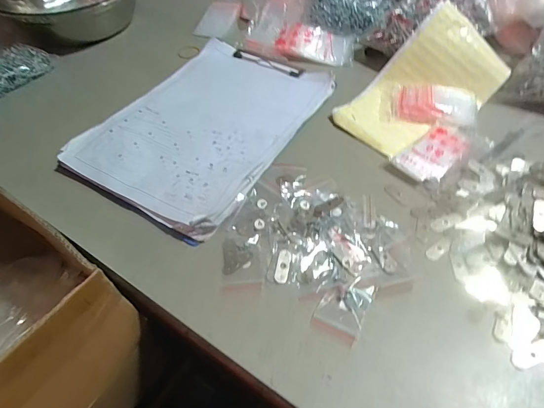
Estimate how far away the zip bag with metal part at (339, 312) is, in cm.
31.3
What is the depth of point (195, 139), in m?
0.44
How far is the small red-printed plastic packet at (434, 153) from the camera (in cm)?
41.2
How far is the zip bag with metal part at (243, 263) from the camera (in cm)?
34.3
